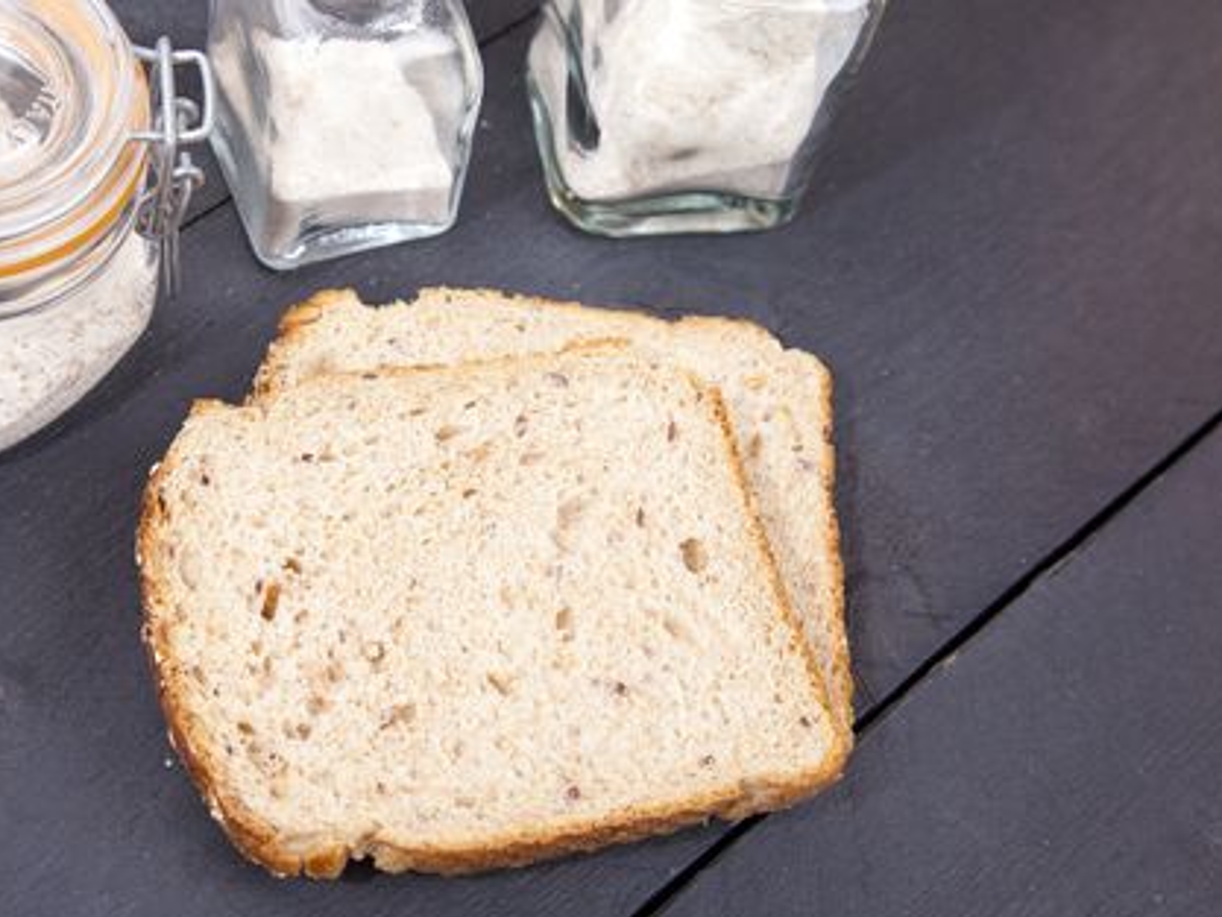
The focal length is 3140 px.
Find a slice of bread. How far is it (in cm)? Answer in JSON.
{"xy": [473, 619], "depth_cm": 57.0}
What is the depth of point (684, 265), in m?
0.64
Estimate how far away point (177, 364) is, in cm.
60.9
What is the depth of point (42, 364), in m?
0.57
